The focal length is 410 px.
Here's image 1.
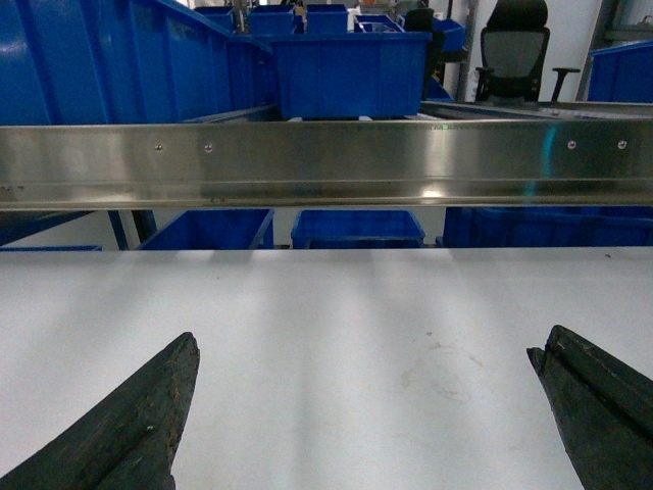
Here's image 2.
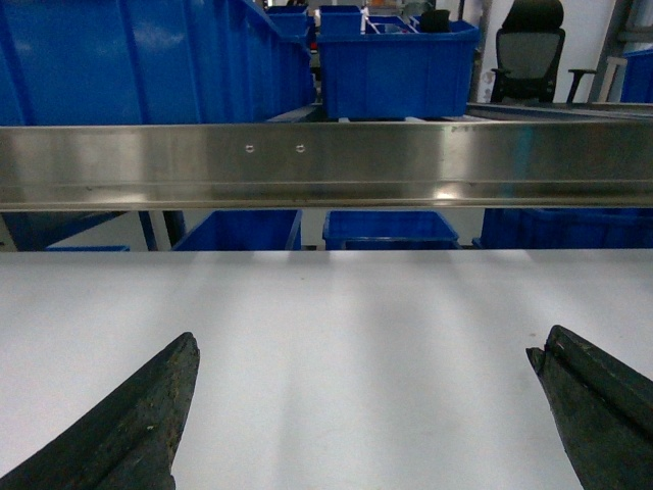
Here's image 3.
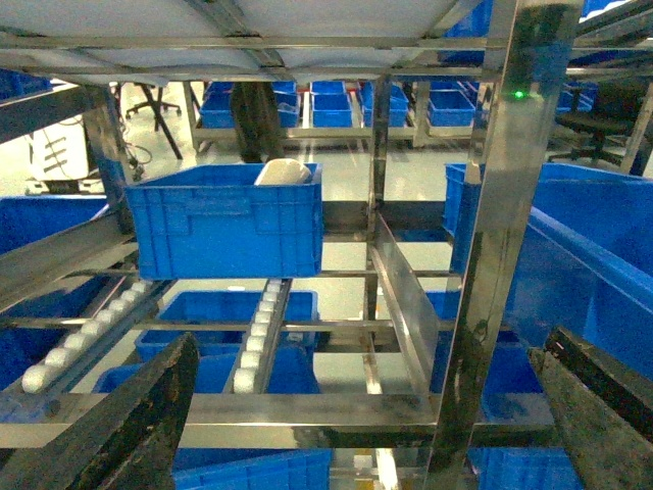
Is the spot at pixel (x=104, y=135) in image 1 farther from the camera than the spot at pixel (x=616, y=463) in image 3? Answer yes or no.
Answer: yes
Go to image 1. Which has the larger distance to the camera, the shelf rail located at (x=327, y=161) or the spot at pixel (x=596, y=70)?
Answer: the spot at pixel (x=596, y=70)
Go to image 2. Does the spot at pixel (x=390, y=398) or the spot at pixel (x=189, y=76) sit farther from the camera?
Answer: the spot at pixel (x=189, y=76)
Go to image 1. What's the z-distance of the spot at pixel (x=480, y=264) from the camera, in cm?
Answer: 54.0 cm
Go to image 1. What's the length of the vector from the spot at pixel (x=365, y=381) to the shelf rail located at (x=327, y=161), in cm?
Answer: 25.0 cm
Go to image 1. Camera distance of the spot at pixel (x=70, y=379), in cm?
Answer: 37.1 cm
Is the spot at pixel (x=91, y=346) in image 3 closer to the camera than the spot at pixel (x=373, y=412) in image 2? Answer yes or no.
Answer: no
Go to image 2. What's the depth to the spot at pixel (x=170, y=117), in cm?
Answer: 46.2 cm
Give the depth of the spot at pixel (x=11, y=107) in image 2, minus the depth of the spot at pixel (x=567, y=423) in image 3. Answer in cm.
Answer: 35.8 cm
